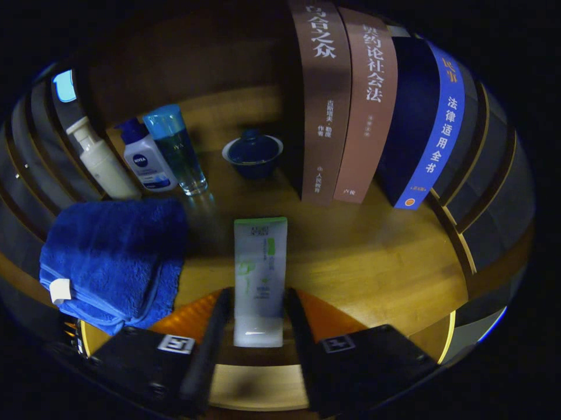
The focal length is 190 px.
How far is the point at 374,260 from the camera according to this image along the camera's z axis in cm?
16.8

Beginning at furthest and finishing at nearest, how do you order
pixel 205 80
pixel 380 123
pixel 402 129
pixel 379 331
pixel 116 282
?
1. pixel 205 80
2. pixel 402 129
3. pixel 380 123
4. pixel 116 282
5. pixel 379 331

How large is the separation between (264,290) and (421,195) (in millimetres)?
214

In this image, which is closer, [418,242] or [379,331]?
[379,331]

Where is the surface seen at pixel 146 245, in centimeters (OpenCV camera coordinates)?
(-10.8, 3.2, 12.5)

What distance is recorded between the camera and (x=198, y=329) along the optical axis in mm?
76

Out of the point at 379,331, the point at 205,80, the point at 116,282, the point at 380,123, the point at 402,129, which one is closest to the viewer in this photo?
the point at 379,331

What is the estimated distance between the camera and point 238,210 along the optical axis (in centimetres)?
21.8

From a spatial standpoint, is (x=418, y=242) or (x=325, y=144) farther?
(x=418, y=242)

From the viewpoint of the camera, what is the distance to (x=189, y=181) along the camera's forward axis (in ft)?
0.710

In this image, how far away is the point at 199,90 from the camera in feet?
0.704

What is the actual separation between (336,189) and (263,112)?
7.09 inches

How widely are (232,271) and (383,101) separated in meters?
0.219

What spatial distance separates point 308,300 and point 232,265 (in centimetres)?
8.5

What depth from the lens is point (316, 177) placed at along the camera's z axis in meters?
0.188

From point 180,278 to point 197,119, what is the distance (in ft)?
0.881

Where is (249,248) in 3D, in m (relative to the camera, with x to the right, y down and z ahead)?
(-0.028, 0.041, 0.173)

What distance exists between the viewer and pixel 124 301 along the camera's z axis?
87 mm

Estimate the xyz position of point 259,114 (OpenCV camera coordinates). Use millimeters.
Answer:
(-29, -174, 265)

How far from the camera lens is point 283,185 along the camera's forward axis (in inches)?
9.56

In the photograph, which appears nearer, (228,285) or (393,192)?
(228,285)

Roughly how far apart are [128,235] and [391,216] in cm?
27.3

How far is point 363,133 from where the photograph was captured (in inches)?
5.65
